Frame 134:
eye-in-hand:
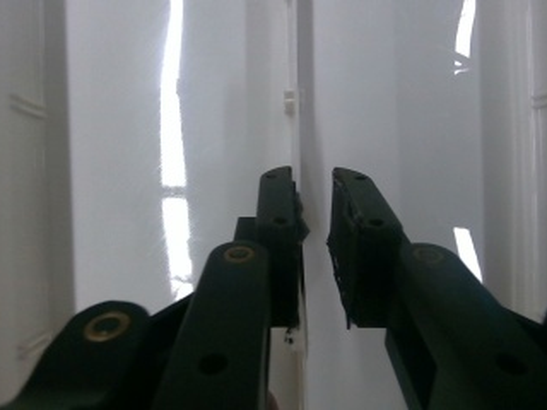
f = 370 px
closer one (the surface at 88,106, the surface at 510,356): The surface at 510,356
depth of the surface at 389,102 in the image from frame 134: 17.4 centimetres
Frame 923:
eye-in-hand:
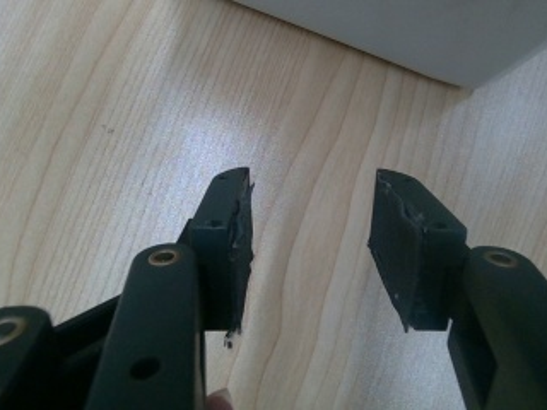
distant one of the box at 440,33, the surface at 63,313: The surface at 63,313
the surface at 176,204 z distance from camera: 16.1 centimetres
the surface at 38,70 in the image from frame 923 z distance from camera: 16.9 centimetres
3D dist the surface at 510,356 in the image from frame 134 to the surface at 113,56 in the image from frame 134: 19.0 centimetres
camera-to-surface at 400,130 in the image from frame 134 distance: 17.4 centimetres
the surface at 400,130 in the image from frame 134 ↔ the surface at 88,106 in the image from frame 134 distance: 14.8 centimetres
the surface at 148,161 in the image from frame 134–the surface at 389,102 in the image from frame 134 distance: 11.7 centimetres
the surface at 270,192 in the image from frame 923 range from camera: 16.1 centimetres
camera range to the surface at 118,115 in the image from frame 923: 16.6 centimetres
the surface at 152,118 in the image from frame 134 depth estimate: 17.7 centimetres
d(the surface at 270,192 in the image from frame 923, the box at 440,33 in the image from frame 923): 8.8 centimetres
